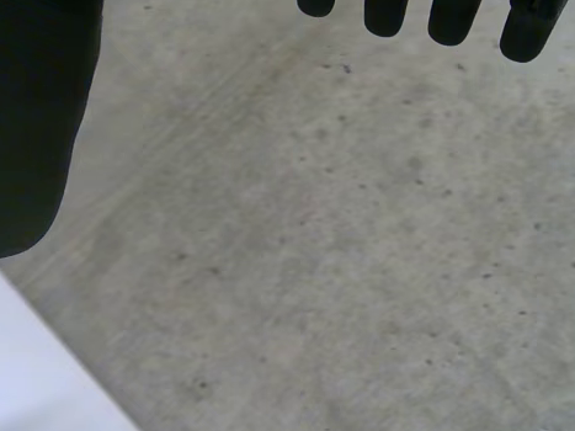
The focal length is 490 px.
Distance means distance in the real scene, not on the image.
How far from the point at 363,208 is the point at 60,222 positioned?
330 millimetres

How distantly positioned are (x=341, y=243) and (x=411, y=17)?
0.869 ft

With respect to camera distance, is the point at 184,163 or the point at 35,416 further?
the point at 184,163

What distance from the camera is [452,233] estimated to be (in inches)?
20.15

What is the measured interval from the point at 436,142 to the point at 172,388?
0.383 meters

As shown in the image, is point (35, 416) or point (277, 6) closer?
point (35, 416)

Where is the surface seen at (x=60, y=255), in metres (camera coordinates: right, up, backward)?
(-0.245, -0.043, -0.529)

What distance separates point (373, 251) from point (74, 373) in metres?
0.328

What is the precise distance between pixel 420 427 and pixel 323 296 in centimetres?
16.6

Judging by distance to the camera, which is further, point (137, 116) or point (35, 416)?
point (137, 116)

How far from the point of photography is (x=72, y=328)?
0.520 metres

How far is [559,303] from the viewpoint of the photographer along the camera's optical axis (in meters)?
0.499

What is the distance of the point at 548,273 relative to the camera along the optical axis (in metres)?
0.503

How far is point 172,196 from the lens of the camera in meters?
0.530

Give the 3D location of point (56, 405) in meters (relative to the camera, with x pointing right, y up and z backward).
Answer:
(-0.200, -0.164, -0.422)

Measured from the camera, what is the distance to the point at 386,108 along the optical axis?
52.9 centimetres

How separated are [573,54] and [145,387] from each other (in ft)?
1.923

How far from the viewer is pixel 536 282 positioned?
0.502 metres

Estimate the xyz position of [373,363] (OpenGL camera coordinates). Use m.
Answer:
(0.089, -0.153, -0.502)

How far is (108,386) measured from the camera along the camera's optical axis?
0.512 m

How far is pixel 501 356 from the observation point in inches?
19.55
